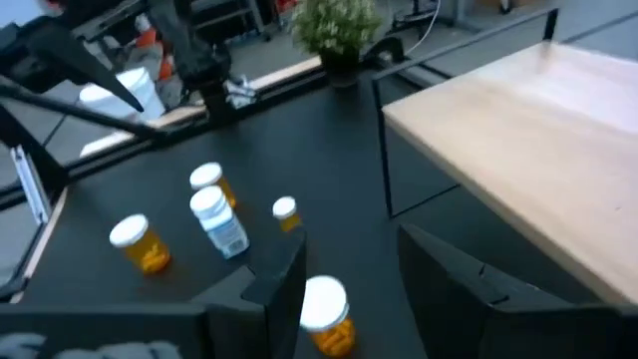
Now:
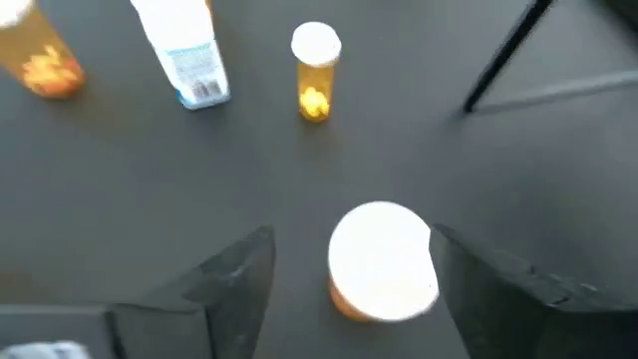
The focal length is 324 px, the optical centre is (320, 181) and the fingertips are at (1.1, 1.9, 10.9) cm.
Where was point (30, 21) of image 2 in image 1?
[145, 235]
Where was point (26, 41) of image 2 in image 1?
[143, 246]
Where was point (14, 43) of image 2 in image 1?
[138, 248]
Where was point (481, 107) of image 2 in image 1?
[396, 213]
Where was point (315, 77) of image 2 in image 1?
[288, 223]
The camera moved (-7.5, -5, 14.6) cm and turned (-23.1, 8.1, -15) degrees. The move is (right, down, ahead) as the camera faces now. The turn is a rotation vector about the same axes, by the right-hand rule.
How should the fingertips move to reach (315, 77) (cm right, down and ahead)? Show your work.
Match in image 1: (288, 223)
Lens distortion: small
Corrected for the turn = (288, 223) rotated by (23.1, -8.1, 15) degrees = (246, 74)
Disparity in x = 246 - 315 = -69 px
Pixels from centre = 246 - 320 = -74 px
Depth = (focal length * move right - pixels from centre * move ahead) / disparity = (324 * (-7.5) - (-74) * 14.6) / (-69) = (-2430 - (-1080.4)) / (-69) = -1349.6 / (-69) = 19.6 cm
Right of the camera = (x - centre x) * depth / focal length = (315 - 320) * 19.6 / 324 = -0.3 cm
Down from the camera = (y - centre y) * depth / focal length = (77 - 181) * 19.6 / 324 = -6.3 cm
From the fingertips = (right, down, depth) - fingertips = (-0.3, -6.3, 19.6) - (1.1, 1.9, 10.9) = (-1.4, -8.2, 8.7) cm
Between the fingers? no
